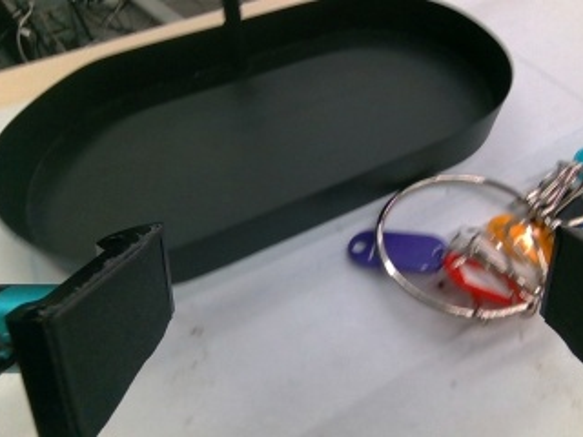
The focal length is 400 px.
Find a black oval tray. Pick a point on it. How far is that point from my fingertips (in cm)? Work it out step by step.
Where the fingertips would meet: at (350, 244), depth ≈ 11.4 cm
Black oval tray: at (243, 128), depth ≈ 25.0 cm
Ahead = object depth − fingertip depth = 25.0 − 11.4 = 13.6 cm
Right of the fingertips ≈ -5.6 cm
Down from the fingertips ≈ -6.4 cm
Total distance = √(ahead² + right² + down²) = √(13.6² + (-5.6)² + (-6.4)²) = 16.0 cm
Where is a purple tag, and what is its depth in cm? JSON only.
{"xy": [414, 250], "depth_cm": 18.8}
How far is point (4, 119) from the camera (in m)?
0.261
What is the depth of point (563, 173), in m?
0.200
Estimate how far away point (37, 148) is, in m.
0.227
